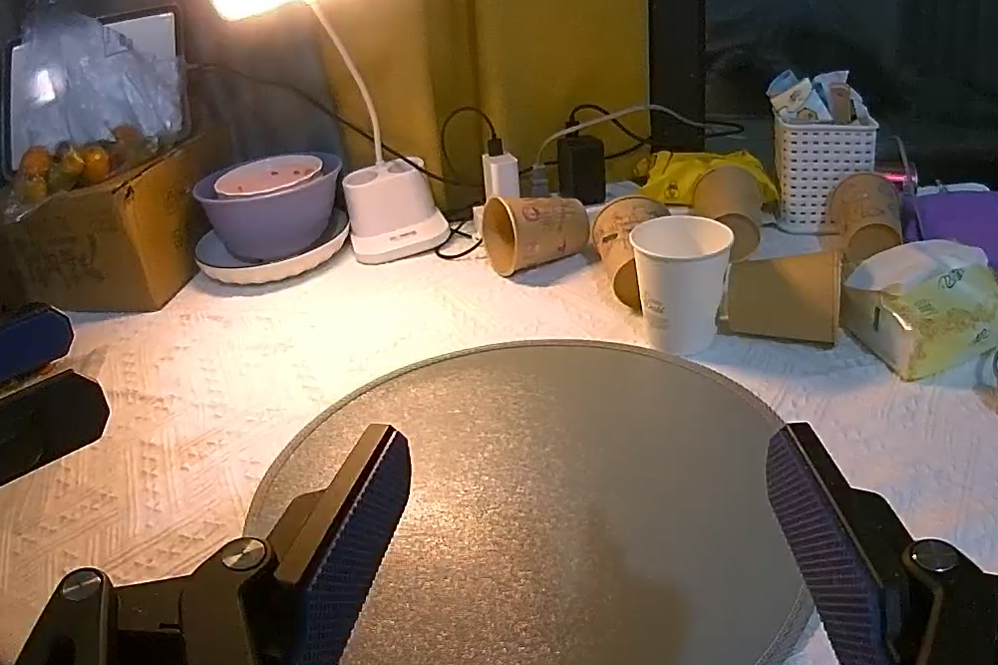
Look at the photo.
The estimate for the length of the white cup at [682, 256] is 100 millimetres.
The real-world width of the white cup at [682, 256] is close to 58 millimetres.
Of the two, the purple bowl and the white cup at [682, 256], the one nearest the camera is the white cup.
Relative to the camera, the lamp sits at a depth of 618 millimetres.
